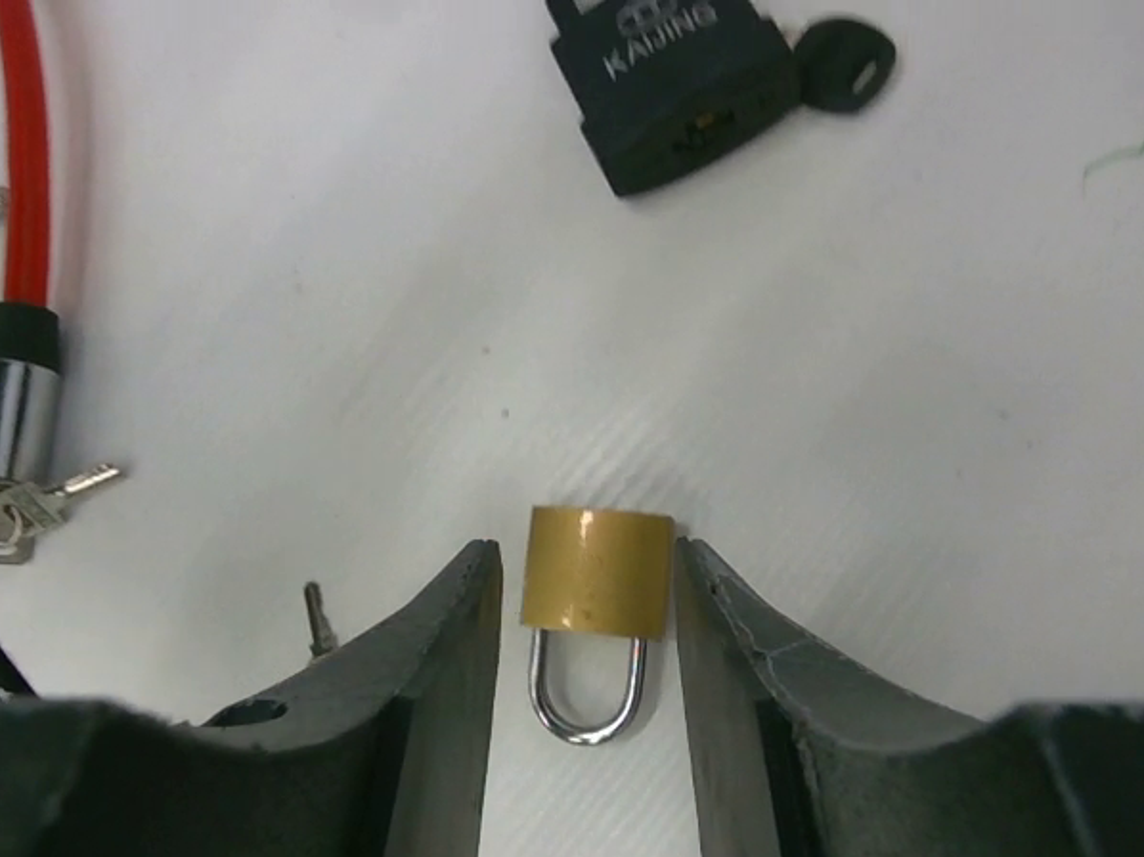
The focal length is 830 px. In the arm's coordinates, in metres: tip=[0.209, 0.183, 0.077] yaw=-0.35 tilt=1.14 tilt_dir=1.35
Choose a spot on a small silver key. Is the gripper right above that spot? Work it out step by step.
Small silver key: pixel (18, 511)
Going straight down, the gripper lands at: (651, 583)
Offset right in the picture ≈ -0.204 m
Offset up in the picture ≈ 0.026 m
Picture right, in the arm's axes = (cos(yaw), sin(yaw)) = (cos(-0.35), sin(-0.35)) = (0.939, -0.343)
Picture up, in the arm's axes = (-sin(yaw), cos(yaw)) = (0.343, 0.939)
Move = offset right · picture right + offset up · picture up = -0.204 · (0.939, -0.343) + 0.026 · (0.343, 0.939) = (-0.183, 0.094) m
Target = tip + move = (0.209, 0.183) + (-0.183, 0.094) = (0.026, 0.277) m
Distance to move = √((-0.183)² + 0.094²) = 0.206 m
Lined up (within 0.02 m)? 0.206 ≥ 0.02, so no
